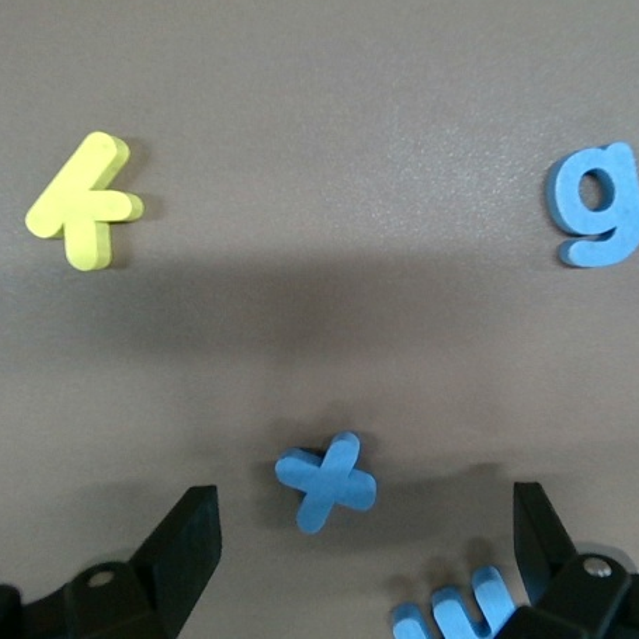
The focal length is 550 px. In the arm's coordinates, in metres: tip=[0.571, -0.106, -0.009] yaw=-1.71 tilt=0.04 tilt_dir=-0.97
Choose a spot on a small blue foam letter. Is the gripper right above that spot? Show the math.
Small blue foam letter: pixel (615, 224)
Spot straight below the gripper: (366, 502)
Gap right in the picture: about 0.070 m
Gap up in the picture: about 0.083 m
Picture right, in the arm's axes = (cos(yaw), sin(yaw)) = (cos(-1.71), sin(-1.71)) = (-0.139, -0.990)
Picture up, in the arm's axes = (-sin(yaw), cos(yaw)) = (0.990, -0.139)
Move = gap right * picture right + gap up * picture up = 0.070 * (-0.139, -0.990) + 0.083 * (0.990, -0.139) = (0.072, -0.081) m
Target = tip + move = (0.571, -0.106) + (0.072, -0.081) = (0.643, -0.187) m
Length of the move = sqrt(0.072^2 + (-0.081)^2) = 0.108 m
Lined up (within 0.02 m)? 0.108 >= 0.02, so no
